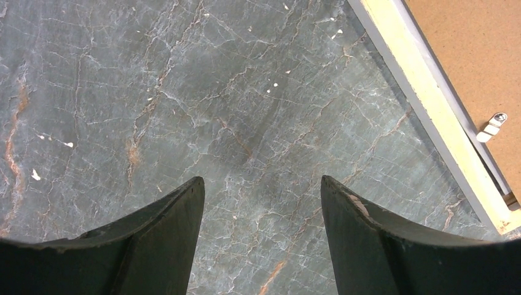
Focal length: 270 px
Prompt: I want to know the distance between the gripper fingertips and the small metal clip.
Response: ~177 mm.

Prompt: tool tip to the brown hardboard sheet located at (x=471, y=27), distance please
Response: ~175 mm.

